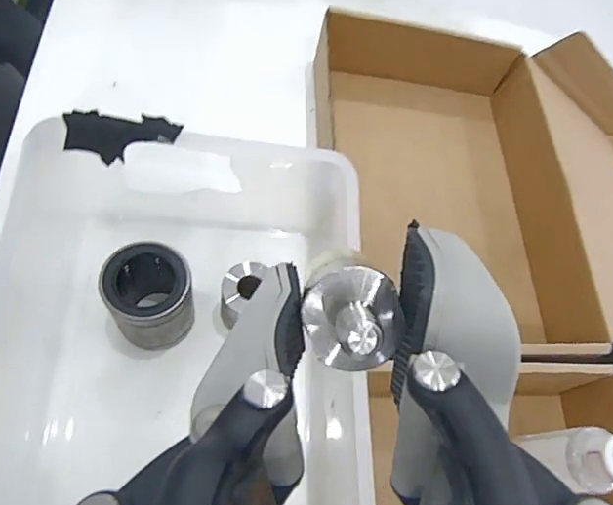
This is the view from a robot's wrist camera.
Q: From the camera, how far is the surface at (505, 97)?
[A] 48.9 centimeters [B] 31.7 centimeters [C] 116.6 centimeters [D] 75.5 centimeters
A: [A] 48.9 centimeters
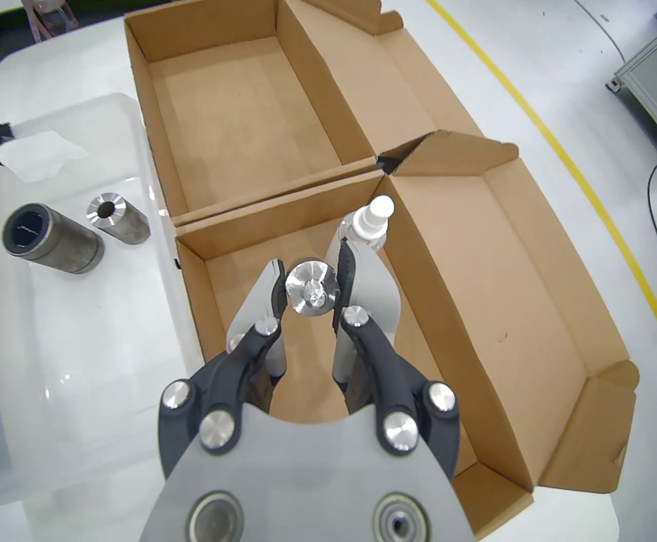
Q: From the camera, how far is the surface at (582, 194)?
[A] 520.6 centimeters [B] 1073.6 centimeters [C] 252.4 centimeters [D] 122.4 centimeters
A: [D] 122.4 centimeters
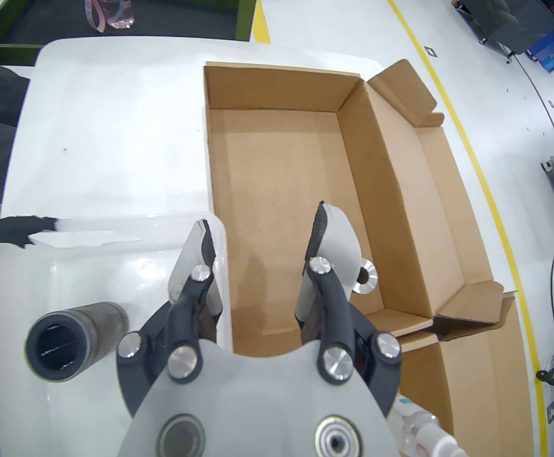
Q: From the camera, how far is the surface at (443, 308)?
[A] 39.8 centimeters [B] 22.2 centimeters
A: [B] 22.2 centimeters
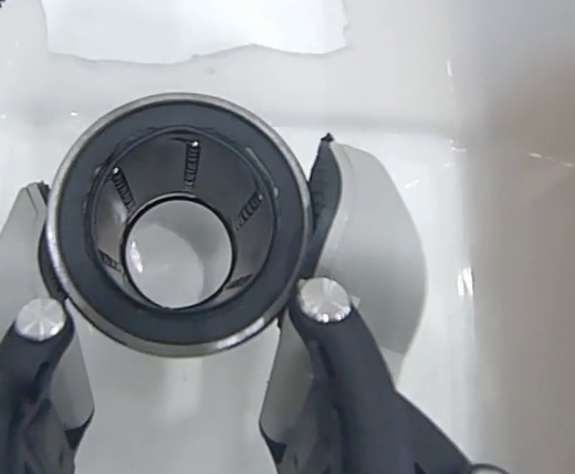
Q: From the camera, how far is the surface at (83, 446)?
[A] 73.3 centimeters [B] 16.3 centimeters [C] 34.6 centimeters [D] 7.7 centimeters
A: [B] 16.3 centimeters
